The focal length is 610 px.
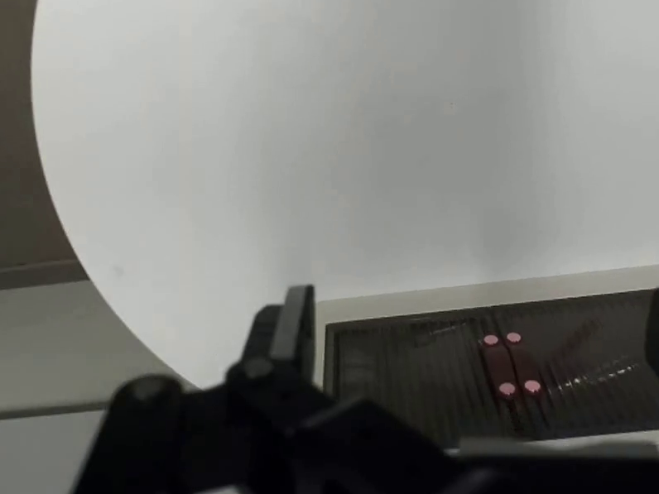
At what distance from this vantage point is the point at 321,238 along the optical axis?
73.2cm

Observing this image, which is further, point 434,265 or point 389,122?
point 434,265

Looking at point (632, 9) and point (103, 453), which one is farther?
point (632, 9)

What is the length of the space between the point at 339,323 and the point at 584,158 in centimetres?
34.1

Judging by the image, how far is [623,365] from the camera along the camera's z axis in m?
0.60

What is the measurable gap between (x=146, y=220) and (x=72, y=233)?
0.09m

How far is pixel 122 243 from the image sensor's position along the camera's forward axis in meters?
0.75

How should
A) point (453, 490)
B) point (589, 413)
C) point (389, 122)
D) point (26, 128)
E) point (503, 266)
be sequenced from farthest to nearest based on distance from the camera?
point (26, 128) > point (503, 266) > point (389, 122) > point (589, 413) > point (453, 490)

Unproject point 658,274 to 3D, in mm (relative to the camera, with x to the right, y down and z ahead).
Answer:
(400, 33, 717)

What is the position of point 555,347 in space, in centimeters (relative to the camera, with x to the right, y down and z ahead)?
(24.2, 10.8, 63.7)

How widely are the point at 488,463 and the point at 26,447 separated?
115.0 centimetres

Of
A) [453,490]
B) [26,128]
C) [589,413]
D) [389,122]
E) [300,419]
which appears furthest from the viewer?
[26,128]

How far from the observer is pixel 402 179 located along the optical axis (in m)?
0.69

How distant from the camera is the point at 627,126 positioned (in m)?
0.64

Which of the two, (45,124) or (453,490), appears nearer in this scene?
(453,490)

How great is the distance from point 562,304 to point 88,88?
22.65 inches

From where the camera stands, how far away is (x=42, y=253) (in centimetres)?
161.0

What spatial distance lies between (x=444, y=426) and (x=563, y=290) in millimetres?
253

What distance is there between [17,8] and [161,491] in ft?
4.79

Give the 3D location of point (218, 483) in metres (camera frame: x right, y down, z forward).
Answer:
(-0.021, 0.045, 0.116)

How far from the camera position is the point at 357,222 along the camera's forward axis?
718 millimetres

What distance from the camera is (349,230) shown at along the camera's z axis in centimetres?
72.3

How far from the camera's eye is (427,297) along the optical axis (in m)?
0.75
